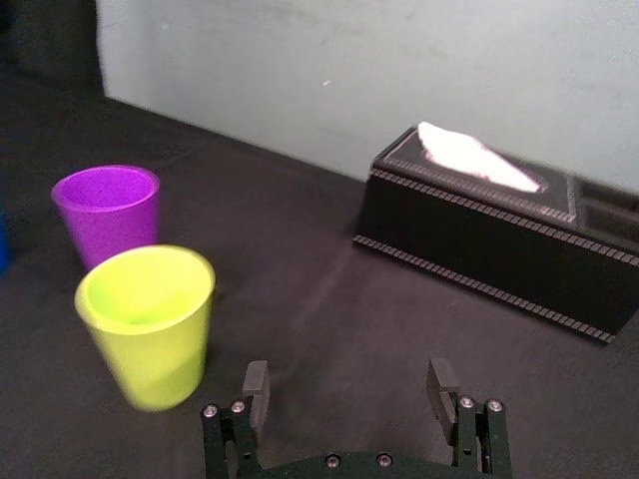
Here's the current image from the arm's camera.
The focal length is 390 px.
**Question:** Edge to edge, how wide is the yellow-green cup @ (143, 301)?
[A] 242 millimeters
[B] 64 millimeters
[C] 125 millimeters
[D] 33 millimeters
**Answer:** B

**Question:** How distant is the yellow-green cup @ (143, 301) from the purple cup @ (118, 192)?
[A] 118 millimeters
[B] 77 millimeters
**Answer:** A

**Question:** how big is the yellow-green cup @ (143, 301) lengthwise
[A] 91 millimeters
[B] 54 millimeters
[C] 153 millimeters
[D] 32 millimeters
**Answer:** A

